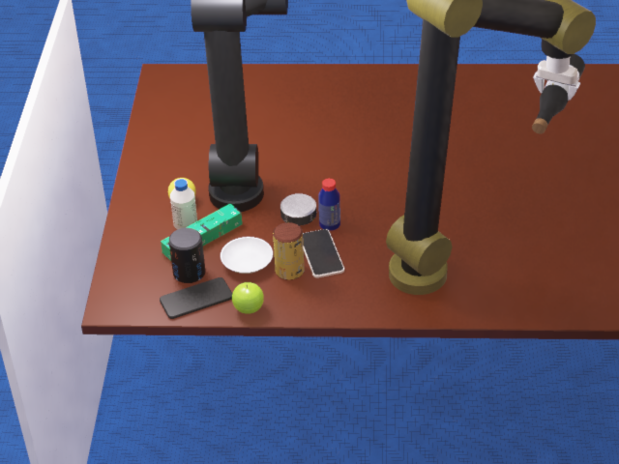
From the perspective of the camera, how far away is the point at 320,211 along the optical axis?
10.347 ft

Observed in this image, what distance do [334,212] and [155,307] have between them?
0.47 meters

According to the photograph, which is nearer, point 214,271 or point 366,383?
point 214,271

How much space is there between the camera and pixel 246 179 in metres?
3.18

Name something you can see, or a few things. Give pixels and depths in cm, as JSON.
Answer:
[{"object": "bottle", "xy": [555, 98], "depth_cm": 298.0}]

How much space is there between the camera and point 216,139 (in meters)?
3.14

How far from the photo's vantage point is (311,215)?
125.45 inches

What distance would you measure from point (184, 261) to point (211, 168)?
0.904ft

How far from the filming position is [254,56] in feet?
17.45

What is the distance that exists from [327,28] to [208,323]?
2.71 m

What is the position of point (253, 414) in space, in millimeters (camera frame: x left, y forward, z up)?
(162, 3947, -532)

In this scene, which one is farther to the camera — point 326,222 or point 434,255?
point 326,222

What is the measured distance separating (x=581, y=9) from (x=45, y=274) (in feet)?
4.74

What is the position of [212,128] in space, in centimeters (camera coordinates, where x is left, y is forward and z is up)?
(25.1, 349.0, 26.8)

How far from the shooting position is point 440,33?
261.1 cm

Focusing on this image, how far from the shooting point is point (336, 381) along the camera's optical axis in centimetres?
403.3

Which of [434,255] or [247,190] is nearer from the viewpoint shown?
[434,255]

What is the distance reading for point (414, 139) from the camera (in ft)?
9.17
